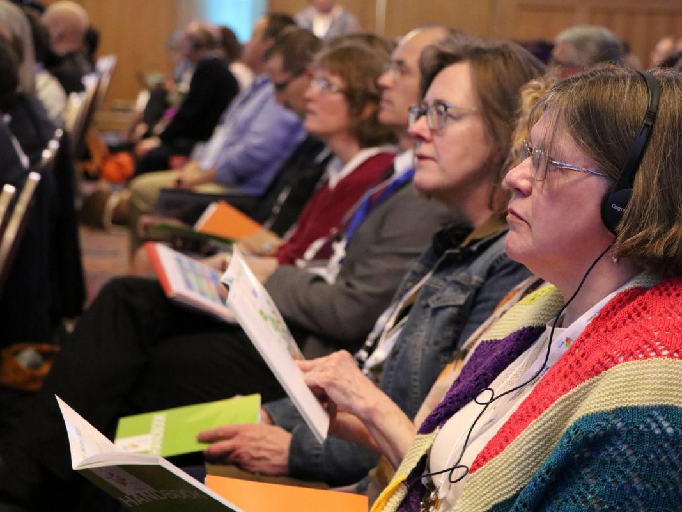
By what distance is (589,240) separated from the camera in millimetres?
1197

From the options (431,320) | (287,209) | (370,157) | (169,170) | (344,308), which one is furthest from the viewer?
(169,170)

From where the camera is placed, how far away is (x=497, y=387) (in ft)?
4.46

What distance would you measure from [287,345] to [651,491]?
35.6 inches

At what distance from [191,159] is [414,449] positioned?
5054 millimetres

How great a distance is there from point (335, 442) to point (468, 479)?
2.32 feet

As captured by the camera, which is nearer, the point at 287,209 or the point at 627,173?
the point at 627,173

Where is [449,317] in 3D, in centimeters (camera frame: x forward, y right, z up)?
(177, 21, -12)

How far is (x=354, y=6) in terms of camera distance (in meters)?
10.4

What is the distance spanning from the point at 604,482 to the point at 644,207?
35 cm

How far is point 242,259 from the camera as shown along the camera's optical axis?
1859mm

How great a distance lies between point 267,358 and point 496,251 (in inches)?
20.7

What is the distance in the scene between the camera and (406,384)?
180 cm

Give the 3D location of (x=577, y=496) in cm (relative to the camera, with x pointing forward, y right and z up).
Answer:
(101, 26, -27)

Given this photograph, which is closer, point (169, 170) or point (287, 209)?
point (287, 209)

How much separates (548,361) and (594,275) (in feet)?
0.47

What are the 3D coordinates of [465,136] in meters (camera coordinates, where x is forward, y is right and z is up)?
(1.95, 0.27, 0.26)

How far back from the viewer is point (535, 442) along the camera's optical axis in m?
1.09

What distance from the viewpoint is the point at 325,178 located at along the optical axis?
3.48m

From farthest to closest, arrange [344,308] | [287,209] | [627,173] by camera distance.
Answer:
[287,209]
[344,308]
[627,173]

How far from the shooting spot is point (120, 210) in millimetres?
6143

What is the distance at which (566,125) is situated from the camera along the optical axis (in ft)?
3.94

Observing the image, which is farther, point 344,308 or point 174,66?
point 174,66
